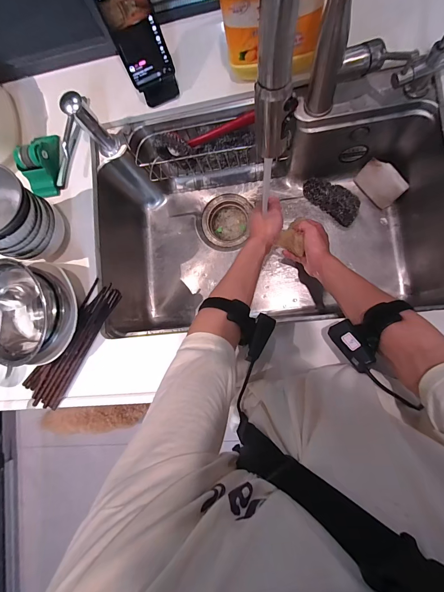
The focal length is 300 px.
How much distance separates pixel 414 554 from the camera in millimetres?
168

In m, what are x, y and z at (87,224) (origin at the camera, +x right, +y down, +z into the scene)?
(-0.261, -0.139, 0.573)

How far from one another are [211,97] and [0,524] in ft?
6.408

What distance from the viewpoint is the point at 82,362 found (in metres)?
0.552

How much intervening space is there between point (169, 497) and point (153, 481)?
0.017 m

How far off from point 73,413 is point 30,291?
839mm

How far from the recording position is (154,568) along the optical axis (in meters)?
0.162

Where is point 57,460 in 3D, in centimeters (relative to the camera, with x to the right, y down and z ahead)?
(-88.5, 88.7, 159.8)

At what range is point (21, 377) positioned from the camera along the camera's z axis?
0.587m

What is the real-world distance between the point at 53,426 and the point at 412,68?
5.021 ft

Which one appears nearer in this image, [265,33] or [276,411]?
[265,33]

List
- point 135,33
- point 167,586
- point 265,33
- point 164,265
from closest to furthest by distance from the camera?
1. point 167,586
2. point 265,33
3. point 135,33
4. point 164,265

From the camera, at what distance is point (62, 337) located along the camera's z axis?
523mm

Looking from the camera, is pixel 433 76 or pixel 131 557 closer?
pixel 131 557

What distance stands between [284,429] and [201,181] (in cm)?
65.0

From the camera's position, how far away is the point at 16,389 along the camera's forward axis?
1.973ft

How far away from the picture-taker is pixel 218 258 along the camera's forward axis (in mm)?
763

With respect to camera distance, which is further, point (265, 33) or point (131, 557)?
point (265, 33)

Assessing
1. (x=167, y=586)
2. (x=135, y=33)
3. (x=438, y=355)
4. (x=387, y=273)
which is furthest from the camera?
(x=387, y=273)

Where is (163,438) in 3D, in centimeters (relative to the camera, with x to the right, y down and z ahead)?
(-4.9, 12.0, 24.9)

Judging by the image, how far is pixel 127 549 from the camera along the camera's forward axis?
168 millimetres

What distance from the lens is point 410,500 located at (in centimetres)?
20.5

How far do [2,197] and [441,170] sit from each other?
728mm
